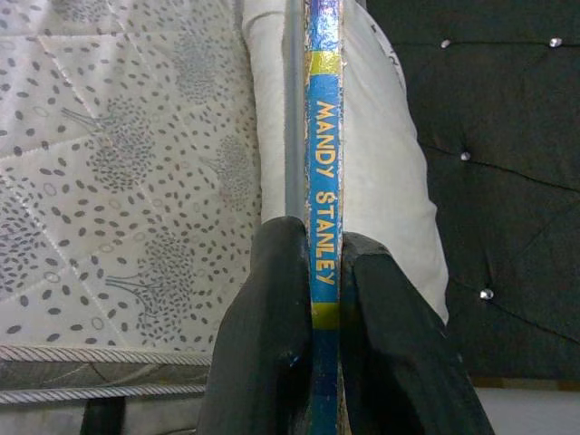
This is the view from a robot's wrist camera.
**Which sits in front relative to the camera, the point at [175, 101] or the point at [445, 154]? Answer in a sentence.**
It's the point at [175, 101].

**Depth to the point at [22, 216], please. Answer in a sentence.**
It's roughly 287 mm from the lens.

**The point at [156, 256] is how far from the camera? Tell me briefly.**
358 mm or so.

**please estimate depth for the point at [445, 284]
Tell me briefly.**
Somewhere near 527 mm.

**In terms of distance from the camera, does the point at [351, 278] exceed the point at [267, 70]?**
Nope.

